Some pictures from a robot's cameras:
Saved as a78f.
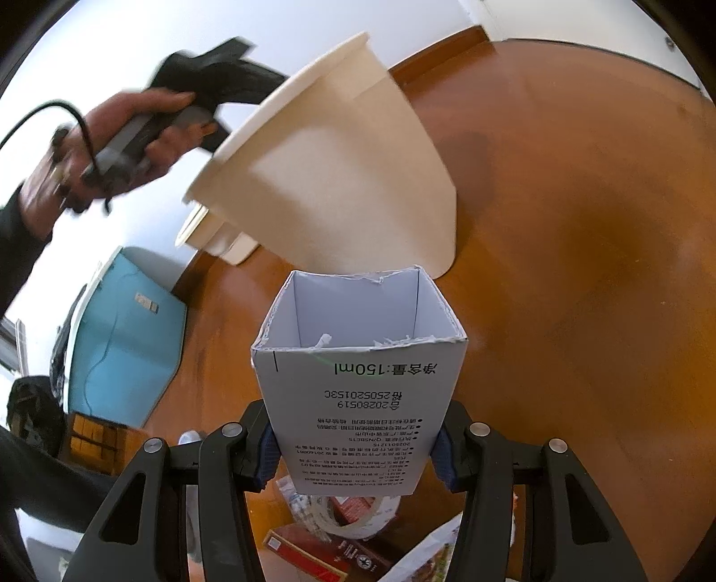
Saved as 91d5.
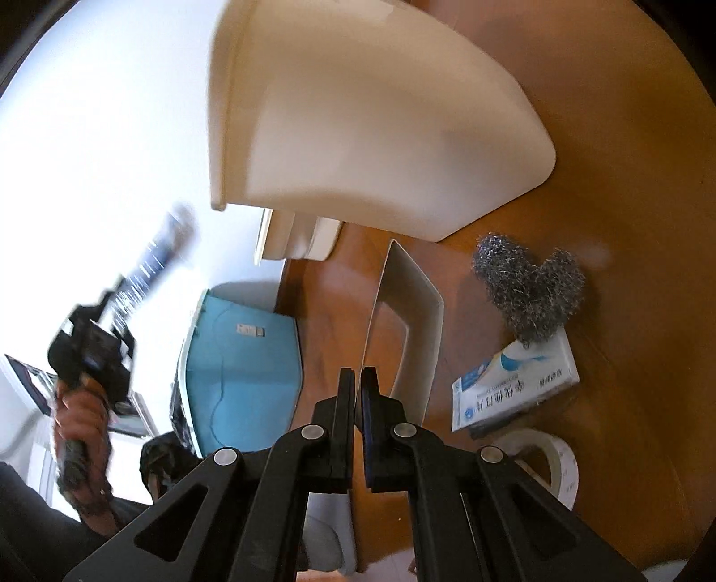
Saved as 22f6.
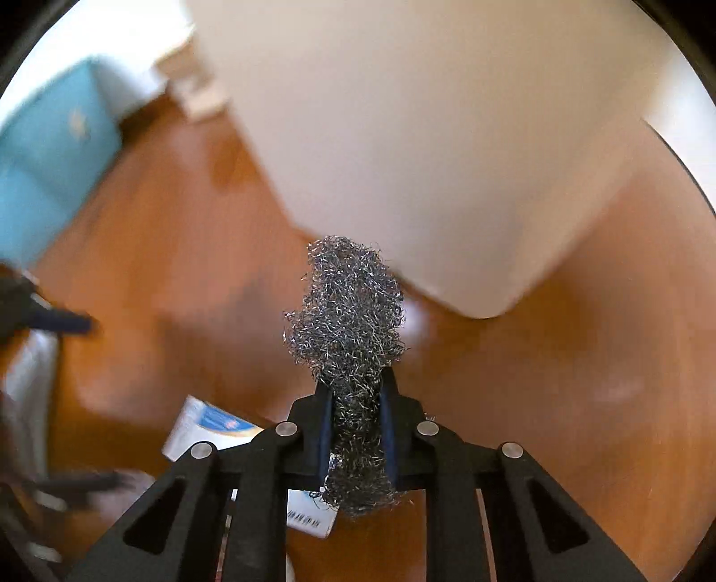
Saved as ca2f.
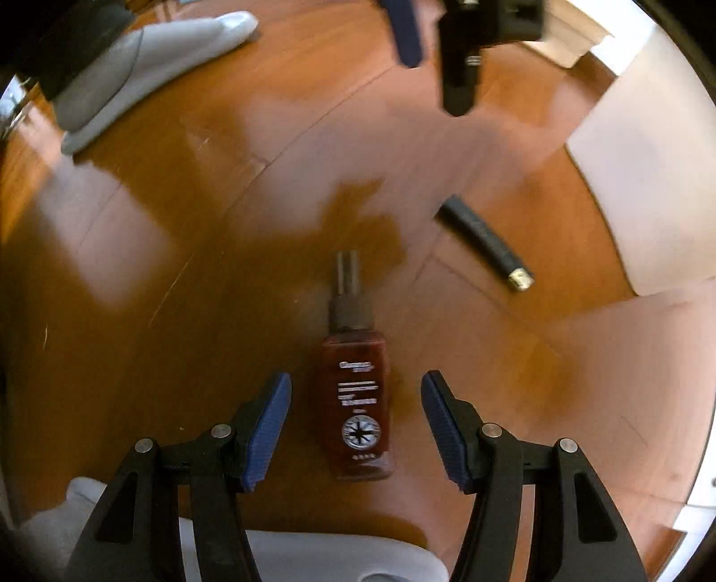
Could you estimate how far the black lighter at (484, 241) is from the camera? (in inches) approx. 6.4 inches
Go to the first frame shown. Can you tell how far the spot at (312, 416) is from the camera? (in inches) approx. 3.0 inches
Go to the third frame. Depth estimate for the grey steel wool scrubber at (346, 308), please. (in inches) approx. 4.4 inches
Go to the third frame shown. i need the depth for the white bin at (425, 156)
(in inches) approx. 3.4 inches
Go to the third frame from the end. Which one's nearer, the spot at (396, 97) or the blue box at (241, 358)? the spot at (396, 97)
